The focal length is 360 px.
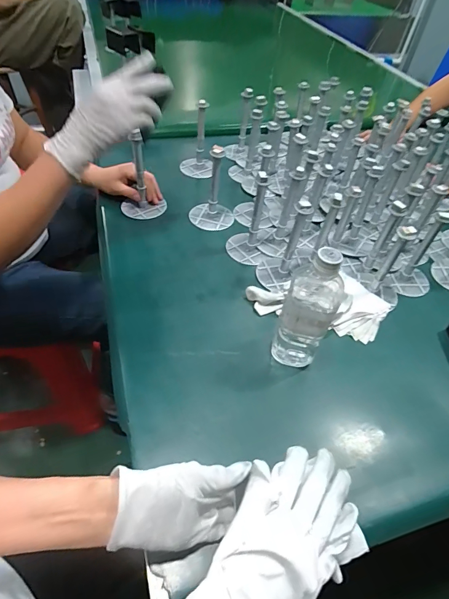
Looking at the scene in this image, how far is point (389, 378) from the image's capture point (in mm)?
555

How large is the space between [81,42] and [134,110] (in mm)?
1585

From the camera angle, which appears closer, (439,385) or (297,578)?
(297,578)

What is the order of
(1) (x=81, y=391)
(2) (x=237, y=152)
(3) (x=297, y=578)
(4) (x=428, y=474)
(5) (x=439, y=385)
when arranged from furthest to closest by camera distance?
1. (1) (x=81, y=391)
2. (2) (x=237, y=152)
3. (5) (x=439, y=385)
4. (4) (x=428, y=474)
5. (3) (x=297, y=578)

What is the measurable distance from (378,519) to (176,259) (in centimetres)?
50.4

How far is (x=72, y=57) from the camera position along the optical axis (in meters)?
1.715

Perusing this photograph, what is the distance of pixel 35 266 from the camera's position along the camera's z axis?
2.569 feet

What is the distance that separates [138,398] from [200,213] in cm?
42.8

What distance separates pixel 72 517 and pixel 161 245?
492 millimetres

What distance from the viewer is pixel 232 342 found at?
56.8 centimetres

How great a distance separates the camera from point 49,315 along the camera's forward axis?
70.8 centimetres

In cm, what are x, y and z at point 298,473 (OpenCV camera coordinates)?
(7.7, 18.2, 37.7)

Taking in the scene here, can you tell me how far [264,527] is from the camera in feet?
1.076

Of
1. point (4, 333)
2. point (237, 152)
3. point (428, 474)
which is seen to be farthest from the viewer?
point (237, 152)

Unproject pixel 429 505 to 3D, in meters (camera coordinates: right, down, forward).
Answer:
(0.250, 0.252, 0.441)

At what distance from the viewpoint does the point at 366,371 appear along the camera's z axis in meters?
0.560

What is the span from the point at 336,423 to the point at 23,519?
1.241ft

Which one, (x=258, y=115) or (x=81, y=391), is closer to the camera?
(x=258, y=115)

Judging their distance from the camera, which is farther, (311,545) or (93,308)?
(93,308)

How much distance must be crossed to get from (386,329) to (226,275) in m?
0.293

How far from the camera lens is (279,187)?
87.4 centimetres

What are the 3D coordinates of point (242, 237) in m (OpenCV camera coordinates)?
(0.036, -0.126, 0.737)

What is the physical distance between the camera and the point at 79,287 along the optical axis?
2.368 ft
